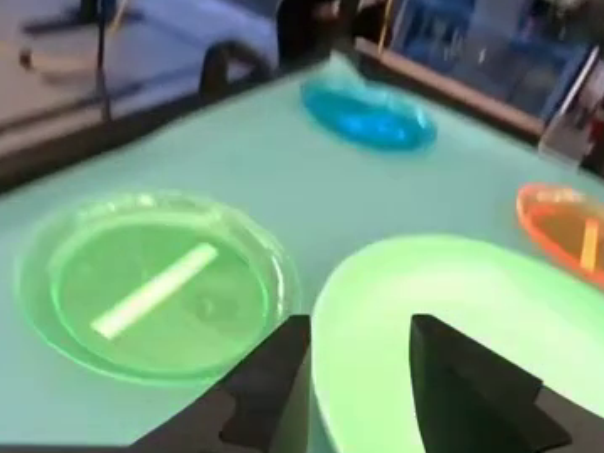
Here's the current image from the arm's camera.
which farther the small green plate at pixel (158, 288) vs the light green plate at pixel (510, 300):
The light green plate
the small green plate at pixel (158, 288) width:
163 millimetres
